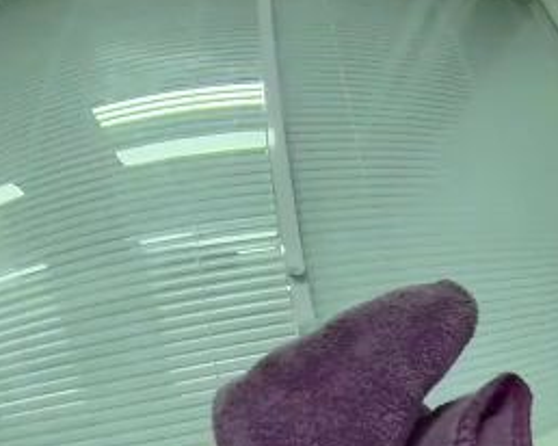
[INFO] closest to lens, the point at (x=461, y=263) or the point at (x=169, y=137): the point at (x=461, y=263)
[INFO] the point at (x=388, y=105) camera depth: 78.3 cm
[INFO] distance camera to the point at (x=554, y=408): 47.6 cm
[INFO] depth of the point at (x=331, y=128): 74.8 cm
